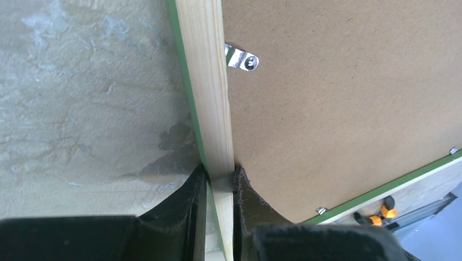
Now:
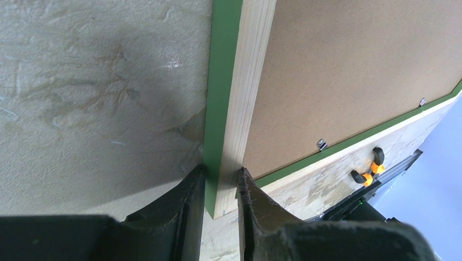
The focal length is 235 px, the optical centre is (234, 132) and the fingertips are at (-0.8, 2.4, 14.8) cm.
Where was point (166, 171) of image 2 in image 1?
[127, 207]
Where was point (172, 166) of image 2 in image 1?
[133, 203]
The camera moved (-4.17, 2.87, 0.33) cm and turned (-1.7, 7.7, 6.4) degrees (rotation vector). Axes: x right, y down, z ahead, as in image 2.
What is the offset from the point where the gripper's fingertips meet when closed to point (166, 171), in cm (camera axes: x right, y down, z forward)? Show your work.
Same point in image 1: (127, 207)
Lens distortion: small
With the camera's turn undone = (127, 207) rotated by (1.7, -7.7, -6.4) degrees = (97, 218)
Disparity in x = 97 - 166 = -69 px
Pixels from centre = 97 - 234 = -137 px
Depth = (focal length · move right - pixels from centre · move ahead) / disparity = (235 · (-4.17) - (-137) · 0.33) / (-69) = (-979.95 - (-45.21)) / (-69) = -934.74 / (-69) = 13.5 cm
Right of the camera = (x - centre x) · depth / focal length = (166 - 234) · 13.5 / 235 = -3.9 cm
Down from the camera = (y - centre y) · depth / focal length = (171 - 132) · 13.5 / 235 = 2.2 cm
From the fingertips = (right, down, depth) - fingertips = (-3.9, 2.2, 13.5) - (-0.8, 2.4, 14.8) = (-3.1, -0.2, -1.3) cm
Between the fingers? maybe
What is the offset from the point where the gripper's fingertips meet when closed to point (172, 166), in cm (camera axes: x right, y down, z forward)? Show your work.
Same point in image 1: (133, 203)
Lens distortion: small
With the camera's turn undone = (133, 203) rotated by (1.7, -7.7, -6.4) degrees = (103, 213)
Disparity in x = 103 - 172 = -69 px
Pixels from centre = 103 - 234 = -131 px
Depth = (focal length · move right - pixels from centre · move ahead) / disparity = (235 · (-4.17) - (-131) · 0.33) / (-69) = (-979.95 - (-43.23)) / (-69) = -936.72 / (-69) = 13.6 cm
Right of the camera = (x - centre x) · depth / focal length = (172 - 234) · 13.6 / 235 = -3.6 cm
Down from the camera = (y - centre y) · depth / focal length = (166 - 132) · 13.6 / 235 = 2.0 cm
From the fingertips = (right, down, depth) - fingertips = (-3.6, 2.0, 13.6) - (-0.8, 2.4, 14.8) = (-2.8, -0.4, -1.2) cm
Between the fingers? maybe
